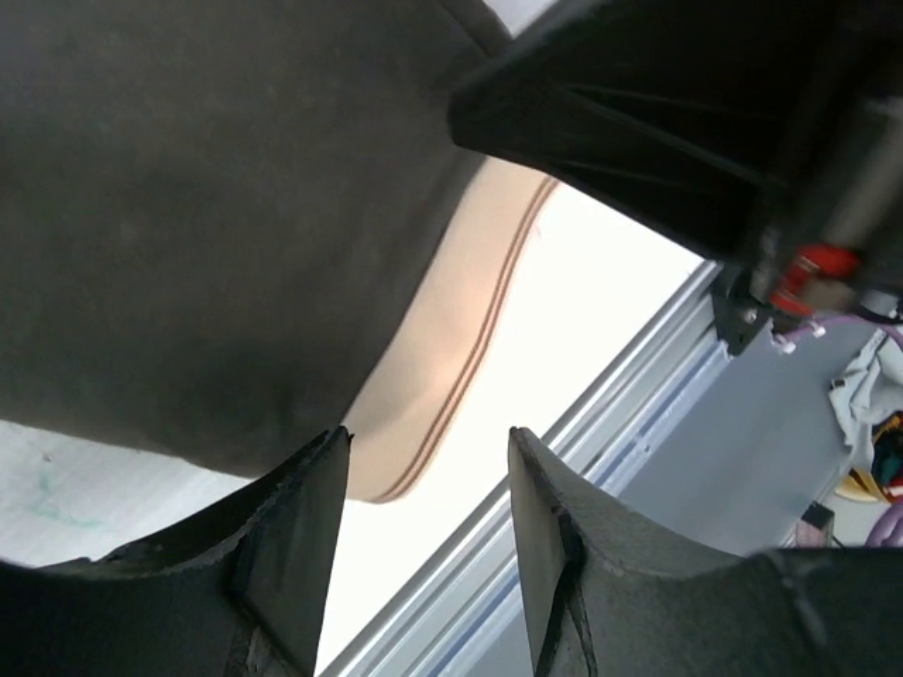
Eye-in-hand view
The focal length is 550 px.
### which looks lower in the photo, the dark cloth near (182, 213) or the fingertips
The fingertips.

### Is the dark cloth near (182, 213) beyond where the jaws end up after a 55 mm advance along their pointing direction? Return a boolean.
False

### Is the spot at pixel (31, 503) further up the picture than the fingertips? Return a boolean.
False.

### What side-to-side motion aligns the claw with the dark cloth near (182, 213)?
6.2 cm left.

